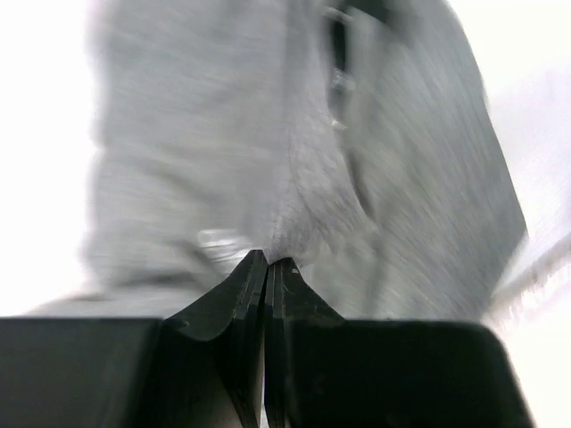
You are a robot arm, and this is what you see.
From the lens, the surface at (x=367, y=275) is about 24.0cm away.
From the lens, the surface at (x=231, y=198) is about 22.6cm away.
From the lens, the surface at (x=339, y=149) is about 21.4cm away.
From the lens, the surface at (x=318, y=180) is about 21.8cm away.
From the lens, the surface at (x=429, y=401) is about 2.9cm away.
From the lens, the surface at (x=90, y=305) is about 25.0cm away.
